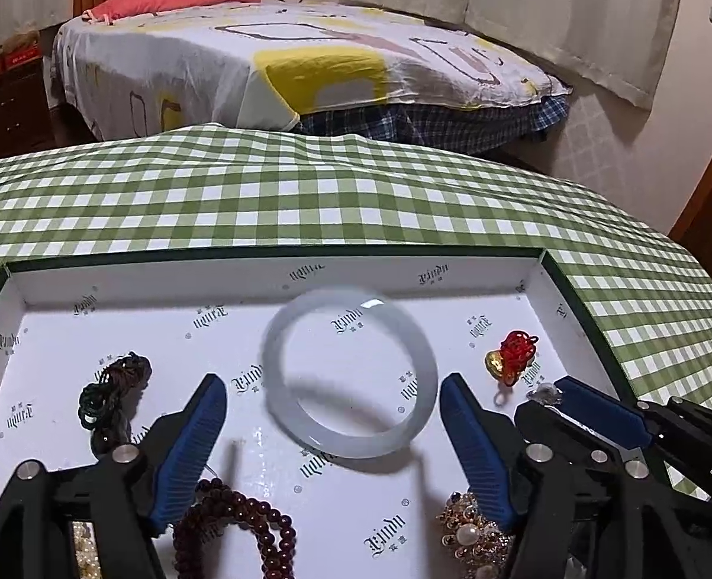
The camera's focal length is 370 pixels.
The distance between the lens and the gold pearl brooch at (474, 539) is 11.1 cm.
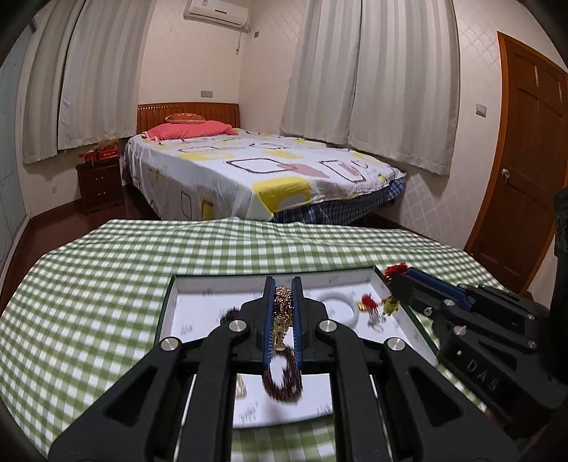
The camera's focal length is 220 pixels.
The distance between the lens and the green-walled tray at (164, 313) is 22.8 cm.
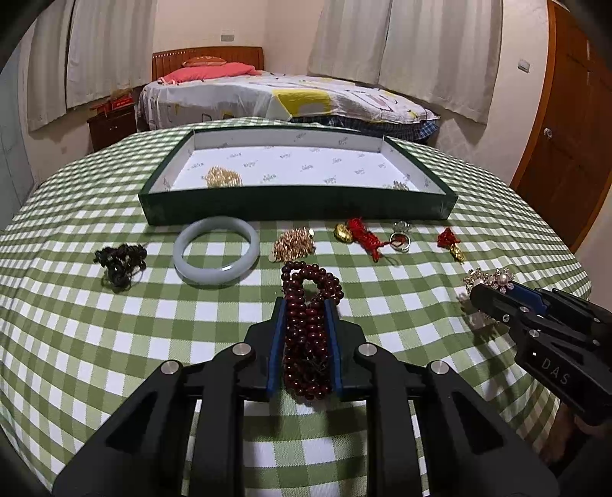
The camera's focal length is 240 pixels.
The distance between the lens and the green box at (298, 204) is 20.1 cm.
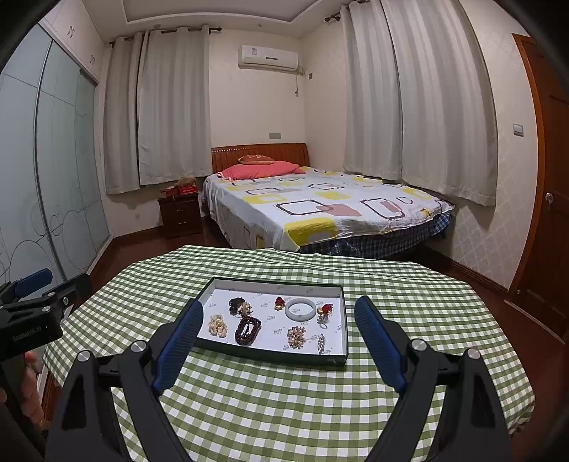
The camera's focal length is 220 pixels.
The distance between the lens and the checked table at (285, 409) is 25.6 cm.
